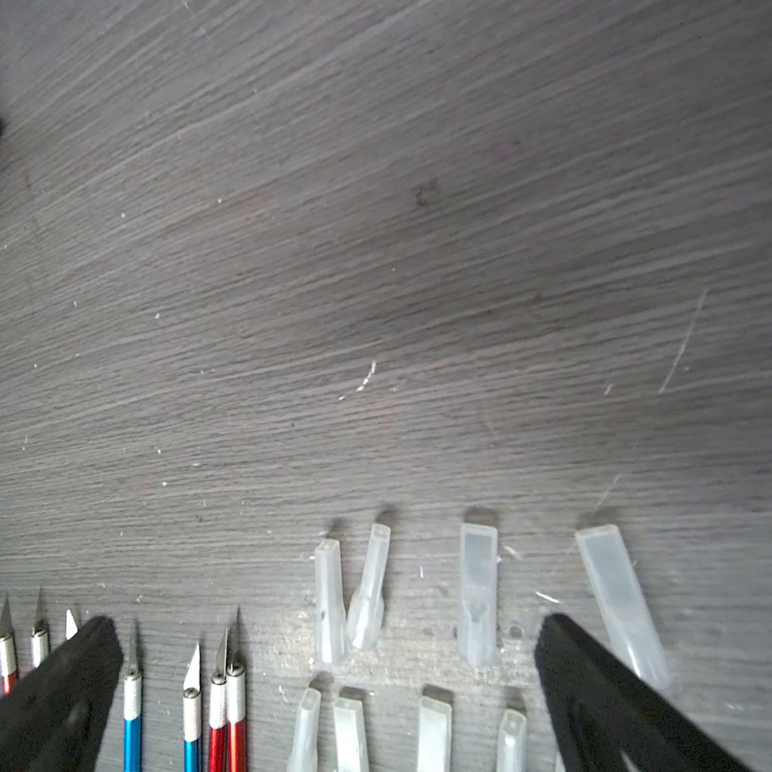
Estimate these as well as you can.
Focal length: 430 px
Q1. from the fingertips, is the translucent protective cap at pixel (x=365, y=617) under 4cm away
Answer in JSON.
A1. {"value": false}

